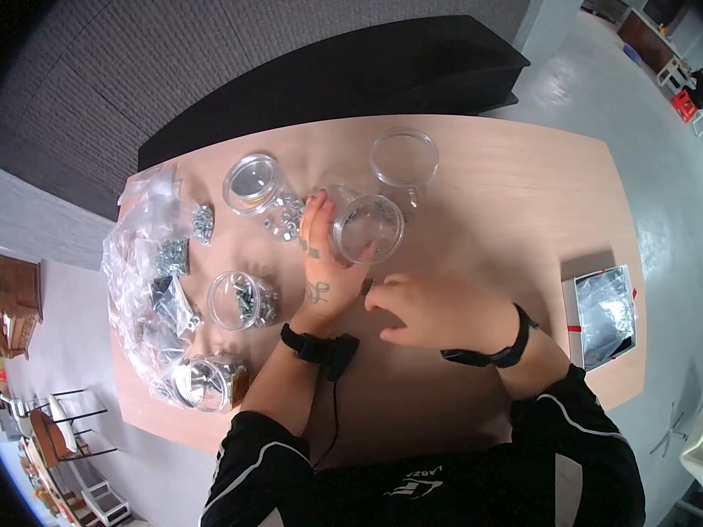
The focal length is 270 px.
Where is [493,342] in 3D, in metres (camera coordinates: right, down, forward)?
(0.133, 0.075, 0.224)

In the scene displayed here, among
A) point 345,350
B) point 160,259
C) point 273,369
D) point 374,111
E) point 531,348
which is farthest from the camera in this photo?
point 374,111

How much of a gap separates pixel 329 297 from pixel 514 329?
227mm

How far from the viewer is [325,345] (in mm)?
363

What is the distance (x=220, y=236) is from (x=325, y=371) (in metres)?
0.31

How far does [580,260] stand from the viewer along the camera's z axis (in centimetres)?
38.2

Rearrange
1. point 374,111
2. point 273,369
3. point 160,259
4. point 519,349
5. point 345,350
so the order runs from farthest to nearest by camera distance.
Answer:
point 374,111
point 160,259
point 345,350
point 273,369
point 519,349

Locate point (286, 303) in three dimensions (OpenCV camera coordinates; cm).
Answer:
(-10.7, 6.5, 43.4)

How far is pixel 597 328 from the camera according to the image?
1.109 ft

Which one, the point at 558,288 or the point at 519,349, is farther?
the point at 558,288

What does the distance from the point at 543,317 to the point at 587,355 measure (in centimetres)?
13.4

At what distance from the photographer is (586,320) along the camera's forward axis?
1.134ft

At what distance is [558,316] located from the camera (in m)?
0.37

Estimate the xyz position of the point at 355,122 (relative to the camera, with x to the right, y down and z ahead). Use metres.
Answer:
(0.005, -0.276, 0.479)

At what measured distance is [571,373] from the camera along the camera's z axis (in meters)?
0.25

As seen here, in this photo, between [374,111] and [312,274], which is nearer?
[312,274]

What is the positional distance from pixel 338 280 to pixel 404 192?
199mm

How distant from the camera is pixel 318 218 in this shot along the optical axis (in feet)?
1.01

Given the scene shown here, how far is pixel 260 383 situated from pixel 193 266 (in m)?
0.27

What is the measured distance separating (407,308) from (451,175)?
11.68 inches

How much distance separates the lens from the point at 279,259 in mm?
442

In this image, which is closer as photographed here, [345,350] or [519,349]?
[519,349]

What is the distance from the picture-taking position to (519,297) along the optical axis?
15.52 inches
